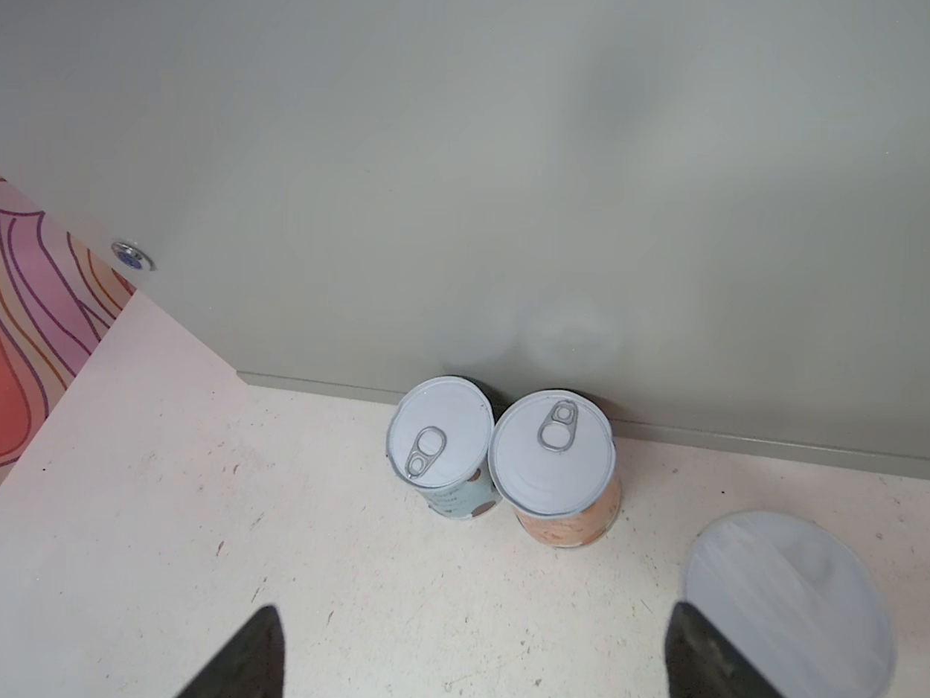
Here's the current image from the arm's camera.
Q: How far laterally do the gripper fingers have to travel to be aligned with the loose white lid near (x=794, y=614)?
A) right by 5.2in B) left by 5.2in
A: A)
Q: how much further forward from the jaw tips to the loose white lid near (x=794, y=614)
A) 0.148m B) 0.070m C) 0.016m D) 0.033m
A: B)
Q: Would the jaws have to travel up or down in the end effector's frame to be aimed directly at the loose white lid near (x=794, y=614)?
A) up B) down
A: B)
